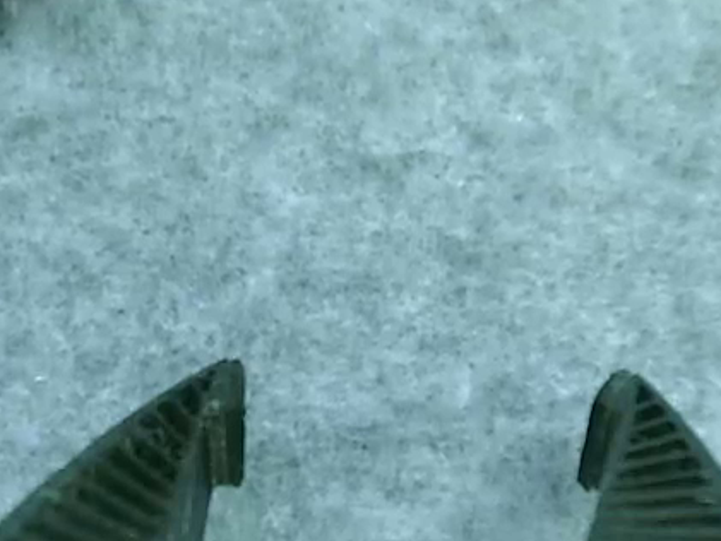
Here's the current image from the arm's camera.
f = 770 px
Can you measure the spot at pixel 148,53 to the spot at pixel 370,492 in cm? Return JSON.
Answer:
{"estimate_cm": 8.5}
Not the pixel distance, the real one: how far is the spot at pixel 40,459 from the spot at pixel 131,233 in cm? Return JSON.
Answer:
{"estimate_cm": 4.1}
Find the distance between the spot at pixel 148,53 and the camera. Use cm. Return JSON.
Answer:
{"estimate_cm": 13.4}
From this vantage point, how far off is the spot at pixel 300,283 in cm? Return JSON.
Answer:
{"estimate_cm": 13.3}
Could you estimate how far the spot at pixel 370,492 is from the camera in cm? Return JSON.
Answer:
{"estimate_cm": 13.2}
